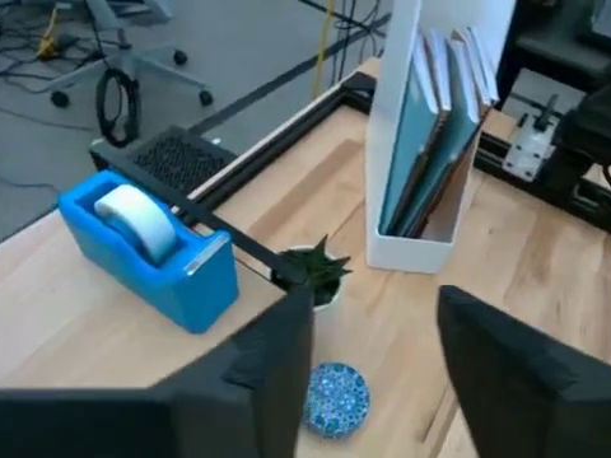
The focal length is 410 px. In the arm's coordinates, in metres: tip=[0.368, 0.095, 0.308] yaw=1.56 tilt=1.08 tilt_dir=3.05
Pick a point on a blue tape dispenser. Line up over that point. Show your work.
Blue tape dispenser: pixel (147, 248)
Spot straight below the gripper: below the picture
Offset right in the picture ~ -0.113 m
Offset up in the picture ~ 0.103 m
Picture right, in the arm's axes = (cos(yaw), sin(yaw)) = (cos(1.56), sin(1.56)) = (0.011, 1.000)
Picture up, in the arm's axes = (-sin(yaw), cos(yaw)) = (-1.000, 0.011)
Move = offset right * picture right + offset up * picture up = -0.113 * (0.011, 1.000) + 0.103 * (-1.000, 0.011) = (-0.104, -0.112) m
Goal = tip + move = (0.368, 0.095) + (-0.104, -0.112) = (0.264, -0.017) m
Length of the move = sqrt((-0.104)**2 + (-0.112)**2) = 0.153 m
Already lined up (within 0.02 m)? 0.153 >= 0.02, so no
